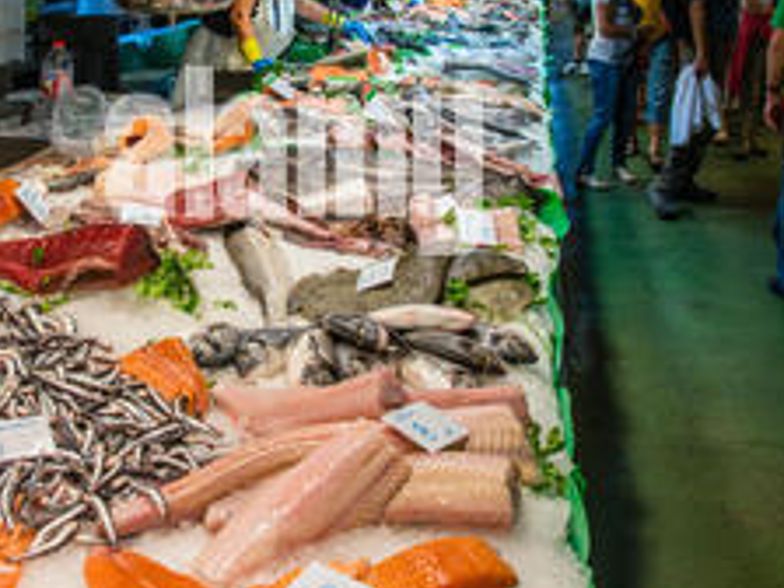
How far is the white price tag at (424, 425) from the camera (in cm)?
241.4
